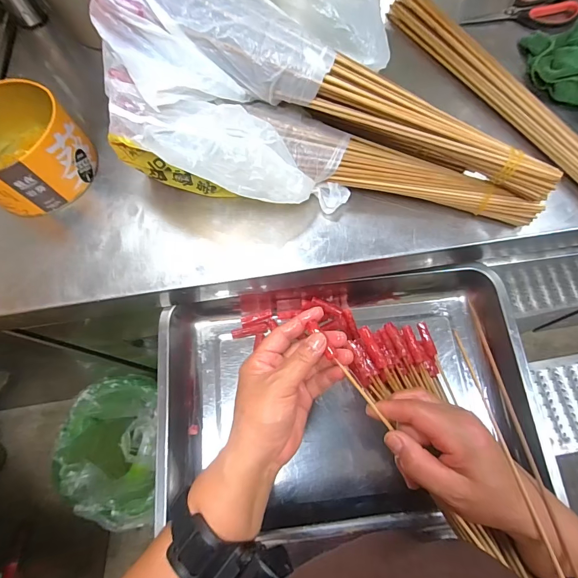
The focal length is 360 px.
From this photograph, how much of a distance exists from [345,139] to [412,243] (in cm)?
12.1

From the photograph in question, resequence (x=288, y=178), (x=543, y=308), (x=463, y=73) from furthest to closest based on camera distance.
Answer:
(x=543, y=308), (x=463, y=73), (x=288, y=178)

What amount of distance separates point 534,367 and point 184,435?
43.54 inches

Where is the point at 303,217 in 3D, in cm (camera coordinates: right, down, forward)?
(1.6, -7.5, 37.4)

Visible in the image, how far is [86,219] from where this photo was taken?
400 mm

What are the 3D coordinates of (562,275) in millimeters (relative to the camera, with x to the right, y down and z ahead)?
(914, -48, 1169)

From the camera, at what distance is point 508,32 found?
0.45 metres

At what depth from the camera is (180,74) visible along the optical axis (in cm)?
30.2

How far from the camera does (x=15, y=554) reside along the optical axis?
1007mm

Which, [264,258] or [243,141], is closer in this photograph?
[243,141]

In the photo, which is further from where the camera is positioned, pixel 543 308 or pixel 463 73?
pixel 543 308

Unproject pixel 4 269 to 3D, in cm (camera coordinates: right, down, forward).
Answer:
(-29.1, -2.2, 38.9)

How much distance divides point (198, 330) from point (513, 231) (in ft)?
1.17

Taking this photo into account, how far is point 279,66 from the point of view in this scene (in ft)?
0.97

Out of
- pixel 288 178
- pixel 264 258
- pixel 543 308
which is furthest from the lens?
pixel 543 308

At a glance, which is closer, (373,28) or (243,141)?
(243,141)

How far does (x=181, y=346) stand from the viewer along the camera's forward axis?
41.2cm

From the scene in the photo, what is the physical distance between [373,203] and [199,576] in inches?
13.58

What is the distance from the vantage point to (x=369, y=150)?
1.112 ft

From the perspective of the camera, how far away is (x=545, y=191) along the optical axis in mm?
303

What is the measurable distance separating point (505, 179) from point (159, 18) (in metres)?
0.32

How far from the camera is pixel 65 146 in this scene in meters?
0.37

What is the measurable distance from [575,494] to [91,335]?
4.395ft
